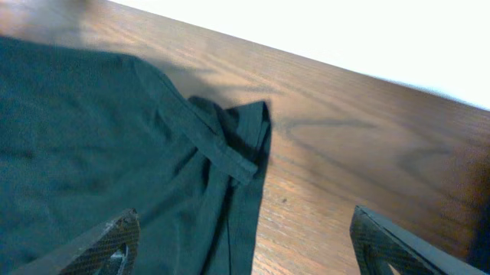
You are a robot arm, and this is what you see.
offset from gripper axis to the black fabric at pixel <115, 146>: Left by 0.155 m; down by 0.064 m.
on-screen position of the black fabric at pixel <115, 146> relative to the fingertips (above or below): Above.
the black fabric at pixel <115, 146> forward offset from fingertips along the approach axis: 0.194 m.
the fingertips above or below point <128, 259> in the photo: Above.
